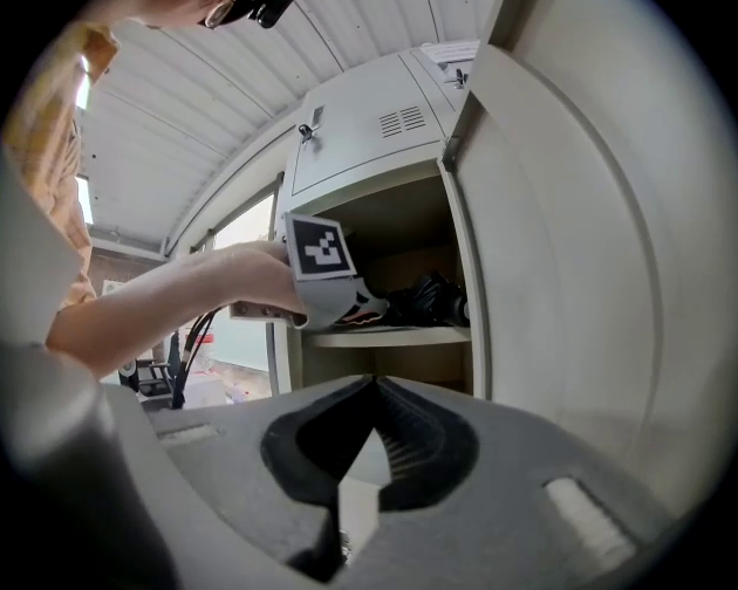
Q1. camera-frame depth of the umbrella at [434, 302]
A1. 22.8cm.

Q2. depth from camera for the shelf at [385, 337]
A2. 24.5cm.

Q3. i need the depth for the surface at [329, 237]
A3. 14.1cm.

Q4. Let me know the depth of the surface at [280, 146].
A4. 117.0cm.

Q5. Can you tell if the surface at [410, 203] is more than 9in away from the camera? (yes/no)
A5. Yes.

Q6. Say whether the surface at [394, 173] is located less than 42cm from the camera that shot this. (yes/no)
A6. Yes.

